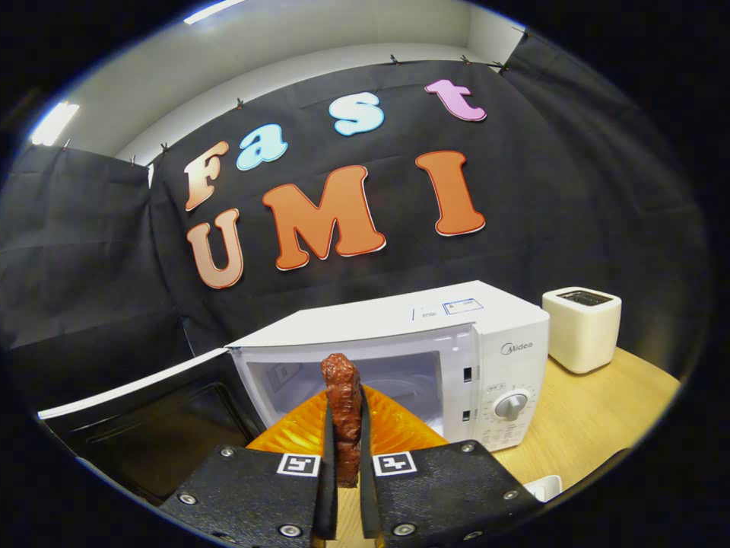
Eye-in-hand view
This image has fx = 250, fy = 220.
Figure out the depth difference between the spot at [196, 269] and the closer white microwave seen at [462, 335]
In cm, please.

By about 61.8 cm.

For my depth test, please say which of the spot at [313, 252] and the spot at [306, 387] is the farther object.

The spot at [313, 252].

How much distance separates the camera from the spot at [293, 233] in cm?

Depth: 74.9 cm.

depth of the spot at [405, 172]
In cm, please.

Approximately 70.1 cm.

I'd like the distance from the camera to the spot at [446, 231]. In cm, please.

Looks like 70.4 cm.

What's the depth of the spot at [414, 247] in this frame in cm?

Estimated at 71.8 cm.

distance the spot at [313, 252] and the white microwave seen at [462, 335]
In cm, please.

approx 59.5 cm

